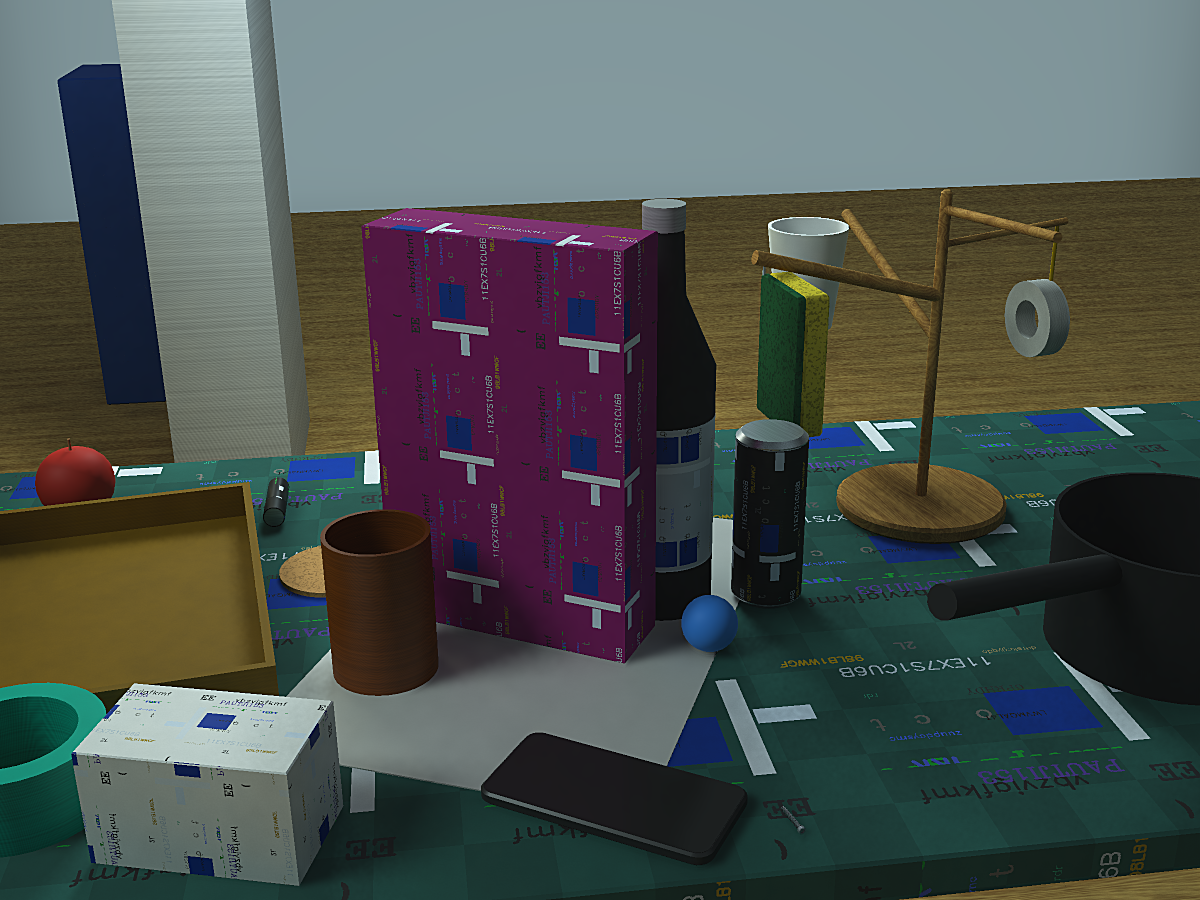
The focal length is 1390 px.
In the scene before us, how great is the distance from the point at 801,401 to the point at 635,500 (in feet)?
0.597

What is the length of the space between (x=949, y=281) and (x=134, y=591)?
11.937 feet

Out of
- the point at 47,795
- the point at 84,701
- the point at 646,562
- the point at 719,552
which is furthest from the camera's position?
the point at 719,552

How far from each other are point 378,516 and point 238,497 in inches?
10.82

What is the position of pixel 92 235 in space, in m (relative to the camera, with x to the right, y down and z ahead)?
(-1.177, -0.498, 3.221)

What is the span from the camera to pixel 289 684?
3.106ft

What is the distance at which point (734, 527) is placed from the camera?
103.0cm

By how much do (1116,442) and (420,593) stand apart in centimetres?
75.1

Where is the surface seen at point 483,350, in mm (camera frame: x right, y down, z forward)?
(-77, -66, 921)

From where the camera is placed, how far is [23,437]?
10.456 ft

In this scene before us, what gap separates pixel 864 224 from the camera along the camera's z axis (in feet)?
16.614

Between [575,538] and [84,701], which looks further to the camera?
[575,538]

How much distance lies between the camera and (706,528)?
3.320ft

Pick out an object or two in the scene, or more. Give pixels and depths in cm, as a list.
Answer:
- battery (276, 502): 118.1 cm
- mug (380, 601): 90.4 cm

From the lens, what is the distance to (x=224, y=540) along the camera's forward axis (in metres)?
1.146

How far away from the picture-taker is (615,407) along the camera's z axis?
895mm

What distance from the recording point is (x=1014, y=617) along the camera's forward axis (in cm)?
102.3

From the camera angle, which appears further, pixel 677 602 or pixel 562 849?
pixel 677 602
